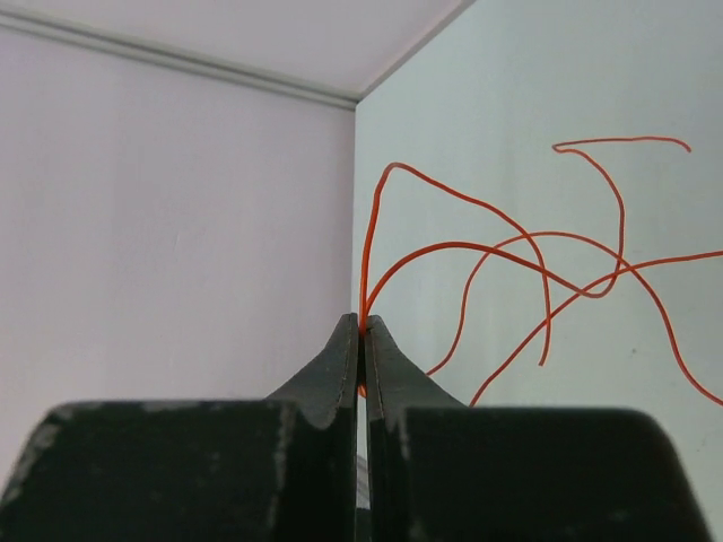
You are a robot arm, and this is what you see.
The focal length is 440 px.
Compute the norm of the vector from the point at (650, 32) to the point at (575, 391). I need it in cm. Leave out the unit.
33.3
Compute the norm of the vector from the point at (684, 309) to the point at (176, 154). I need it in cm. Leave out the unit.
79.2
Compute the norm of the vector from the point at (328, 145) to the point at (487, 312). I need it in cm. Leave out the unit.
55.8
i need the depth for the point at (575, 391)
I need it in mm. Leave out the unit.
430
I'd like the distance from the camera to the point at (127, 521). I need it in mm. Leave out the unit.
29
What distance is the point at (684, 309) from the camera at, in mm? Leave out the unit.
347
